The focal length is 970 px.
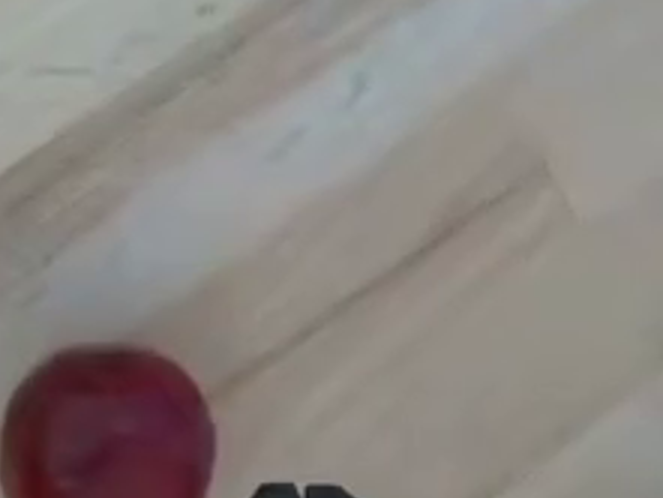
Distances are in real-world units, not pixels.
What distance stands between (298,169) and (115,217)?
46 mm

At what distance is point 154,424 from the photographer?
190 millimetres

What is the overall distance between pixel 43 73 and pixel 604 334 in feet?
0.52

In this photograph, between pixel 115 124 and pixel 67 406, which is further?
pixel 115 124

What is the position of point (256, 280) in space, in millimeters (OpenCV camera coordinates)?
(-19, 8, 236)

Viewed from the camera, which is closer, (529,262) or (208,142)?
(208,142)

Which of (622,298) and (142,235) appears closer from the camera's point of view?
(142,235)

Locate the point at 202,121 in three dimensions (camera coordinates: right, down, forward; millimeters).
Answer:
(-31, -30, 230)

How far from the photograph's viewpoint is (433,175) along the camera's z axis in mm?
251

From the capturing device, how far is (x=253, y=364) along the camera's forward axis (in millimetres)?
236

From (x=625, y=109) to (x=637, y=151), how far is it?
11 millimetres

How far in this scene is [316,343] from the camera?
9.51 inches

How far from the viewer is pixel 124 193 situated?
0.22 metres

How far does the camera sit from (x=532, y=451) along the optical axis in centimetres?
26.3

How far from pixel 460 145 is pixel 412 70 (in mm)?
22

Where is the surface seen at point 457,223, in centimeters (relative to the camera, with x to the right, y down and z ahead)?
(3.1, -0.6, 25.3)

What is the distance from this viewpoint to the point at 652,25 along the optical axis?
0.27m

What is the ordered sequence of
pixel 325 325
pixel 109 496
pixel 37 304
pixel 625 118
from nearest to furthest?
pixel 109 496, pixel 37 304, pixel 325 325, pixel 625 118

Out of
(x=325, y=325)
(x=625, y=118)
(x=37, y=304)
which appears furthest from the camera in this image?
(x=625, y=118)

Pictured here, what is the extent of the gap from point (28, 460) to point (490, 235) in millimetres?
131

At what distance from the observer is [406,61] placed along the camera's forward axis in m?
0.25

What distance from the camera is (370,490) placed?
9.77 inches
